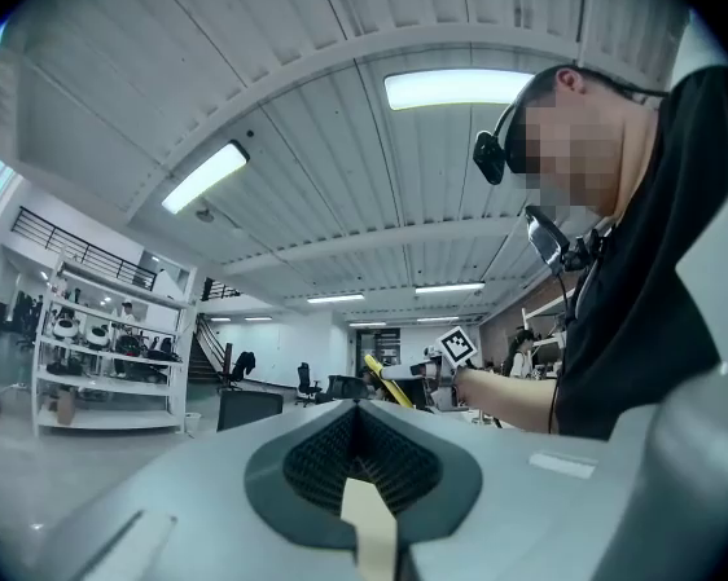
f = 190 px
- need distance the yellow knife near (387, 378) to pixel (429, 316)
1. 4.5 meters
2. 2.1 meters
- 1
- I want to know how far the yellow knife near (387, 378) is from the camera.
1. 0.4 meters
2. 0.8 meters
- 1
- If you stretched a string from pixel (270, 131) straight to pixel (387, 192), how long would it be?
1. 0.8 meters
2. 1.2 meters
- 2
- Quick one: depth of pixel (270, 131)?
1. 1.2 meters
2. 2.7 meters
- 1
